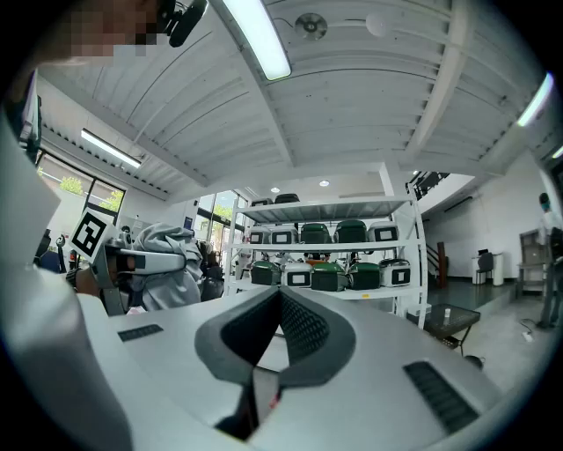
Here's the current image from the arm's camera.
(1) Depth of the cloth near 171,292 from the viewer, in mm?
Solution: The cloth near 171,292 sits about 166 millimetres away.
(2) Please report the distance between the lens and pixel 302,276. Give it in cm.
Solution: 127.8 centimetres, roughly.
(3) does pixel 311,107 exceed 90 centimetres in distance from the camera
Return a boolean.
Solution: True
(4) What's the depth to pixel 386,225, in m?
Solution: Maybe 1.135 metres.
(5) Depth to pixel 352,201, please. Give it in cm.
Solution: 114.2 centimetres, roughly.
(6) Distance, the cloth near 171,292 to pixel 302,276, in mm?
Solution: It's about 1245 millimetres.
